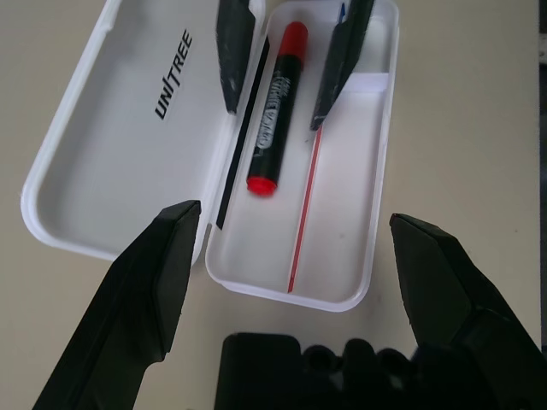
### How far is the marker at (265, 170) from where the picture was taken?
The marker at (265, 170) sits about 19.2 centimeters away.

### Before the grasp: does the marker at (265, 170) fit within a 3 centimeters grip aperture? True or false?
True.

